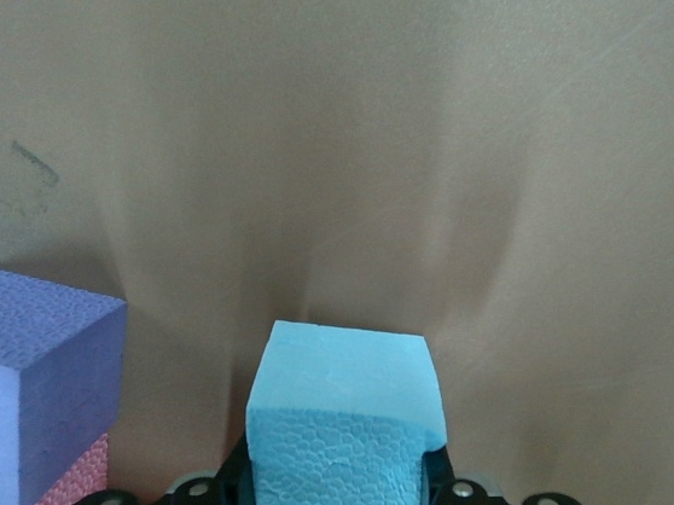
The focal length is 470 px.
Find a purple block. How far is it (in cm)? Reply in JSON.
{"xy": [41, 369], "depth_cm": 14.7}
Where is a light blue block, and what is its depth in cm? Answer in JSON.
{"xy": [344, 453], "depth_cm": 13.3}
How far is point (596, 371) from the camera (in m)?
0.190
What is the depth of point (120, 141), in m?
0.172
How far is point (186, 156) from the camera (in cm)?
17.2
